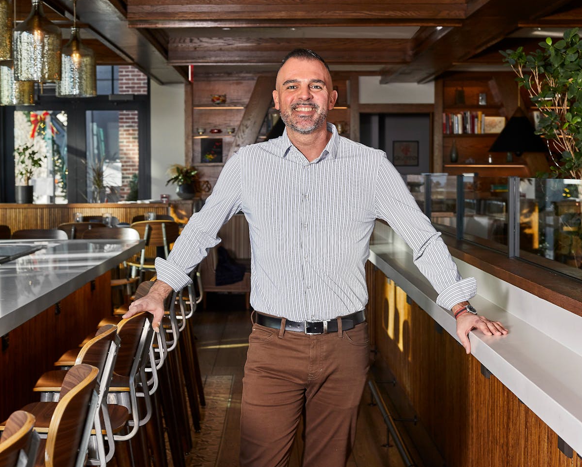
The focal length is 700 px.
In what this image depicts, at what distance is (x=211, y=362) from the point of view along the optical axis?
5.69 meters

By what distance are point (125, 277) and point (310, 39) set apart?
3.86 metres

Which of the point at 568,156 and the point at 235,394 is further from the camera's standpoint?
the point at 235,394

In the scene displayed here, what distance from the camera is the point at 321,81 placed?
2.17 m

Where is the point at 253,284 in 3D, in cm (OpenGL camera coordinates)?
(-13, -17, -234)

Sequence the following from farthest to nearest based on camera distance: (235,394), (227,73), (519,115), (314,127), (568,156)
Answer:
1. (227,73)
2. (519,115)
3. (235,394)
4. (568,156)
5. (314,127)

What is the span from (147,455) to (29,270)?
1341mm

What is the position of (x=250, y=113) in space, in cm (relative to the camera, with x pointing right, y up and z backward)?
(-64, 187, -1083)

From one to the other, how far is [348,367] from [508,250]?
105cm

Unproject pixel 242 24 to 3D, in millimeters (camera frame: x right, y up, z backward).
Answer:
(-465, 1999, -6635)

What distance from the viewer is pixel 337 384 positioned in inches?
87.2

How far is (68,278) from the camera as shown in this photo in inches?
129

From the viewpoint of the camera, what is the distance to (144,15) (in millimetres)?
6284

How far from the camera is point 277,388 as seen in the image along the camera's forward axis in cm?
221

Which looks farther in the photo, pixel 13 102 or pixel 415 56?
pixel 415 56

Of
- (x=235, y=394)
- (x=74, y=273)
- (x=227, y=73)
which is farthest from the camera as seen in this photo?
(x=227, y=73)

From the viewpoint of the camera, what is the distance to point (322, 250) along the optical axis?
7.20 feet

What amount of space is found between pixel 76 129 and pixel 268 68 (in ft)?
10.7

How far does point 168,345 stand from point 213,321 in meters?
3.95

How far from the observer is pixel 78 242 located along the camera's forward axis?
5176 mm

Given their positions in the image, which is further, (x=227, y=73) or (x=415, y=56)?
(x=227, y=73)

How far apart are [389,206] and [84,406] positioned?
1.11 metres

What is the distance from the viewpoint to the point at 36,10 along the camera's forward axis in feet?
12.9
